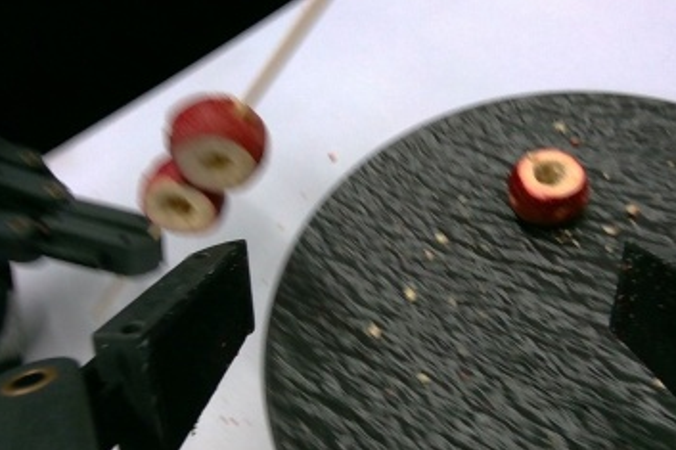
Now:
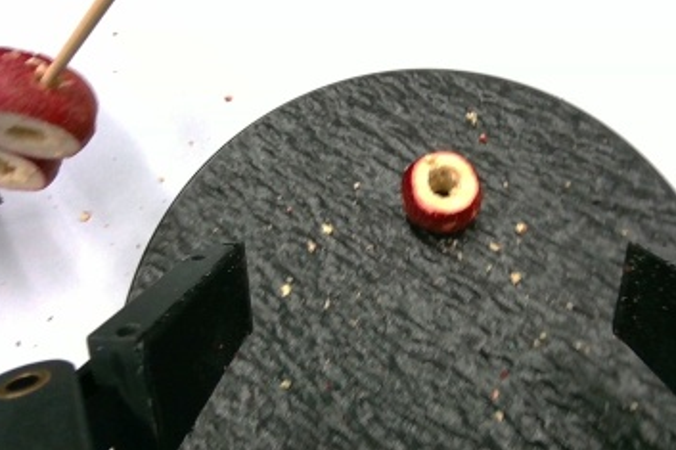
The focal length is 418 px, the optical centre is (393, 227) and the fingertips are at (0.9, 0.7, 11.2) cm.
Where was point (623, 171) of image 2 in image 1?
out of view
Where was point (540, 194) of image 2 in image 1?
[647, 179]
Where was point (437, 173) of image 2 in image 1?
[541, 169]
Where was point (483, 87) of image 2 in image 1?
[572, 101]
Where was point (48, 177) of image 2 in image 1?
[219, 212]
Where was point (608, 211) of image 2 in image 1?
out of view
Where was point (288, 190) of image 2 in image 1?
[403, 208]
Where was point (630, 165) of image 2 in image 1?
out of view
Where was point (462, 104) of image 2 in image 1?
[553, 118]
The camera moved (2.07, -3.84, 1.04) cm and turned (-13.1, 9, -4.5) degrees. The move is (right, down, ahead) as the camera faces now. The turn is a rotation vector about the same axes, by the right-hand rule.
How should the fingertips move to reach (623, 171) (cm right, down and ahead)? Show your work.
Match in image 1: out of view, so can't triangulate
Depth by eye ≈ 15.6 cm
Right of the camera = (x - centre x) · depth / focal length = (623 - 393) · 15.6 / 418 = 8.6 cm
Down from the camera = (y - centre y) · depth / focal length = (171 - 227) · 15.6 / 418 = -2.1 cm
From the fingertips = (right, down, depth) - fingertips = (8.6, -2.1, 15.6) - (0.9, 0.7, 11.2) = (7.7, -2.8, 4.4) cm
Would the fingertips close on that exact spot? no
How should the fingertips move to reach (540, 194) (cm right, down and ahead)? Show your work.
Match in image 1: (647, 179)
Lens distortion: small
With the camera's turn undone = (647, 179) rotated by (13.1, -9, 4.5) degrees = (580, 103)
Shift in y = 103 - 194 = -91 px
Pixels from centre = 103 - 227 = -124 px
Depth = (focal length · move down - pixels from centre · move ahead) / shift = (418 · (-3.84) - (-124) · 1.04) / (-91) = (-1605.12 - (-128.96)) / (-91) = -1476.16 / (-91) = 16.2 cm
Right of the camera = (x - centre x) · depth / focal length = (540 - 393) · 16.2 / 418 = 5.7 cm
Down from the camera = (y - centre y) · depth / focal length = (194 - 227) · 16.2 / 418 = -1.3 cm
From the fingertips = (right, down, depth) - fingertips = (5.7, -1.3, 16.2) - (0.9, 0.7, 11.2) = (4.8, -2.0, 5.0) cm
Would the fingertips close on that exact spot? no
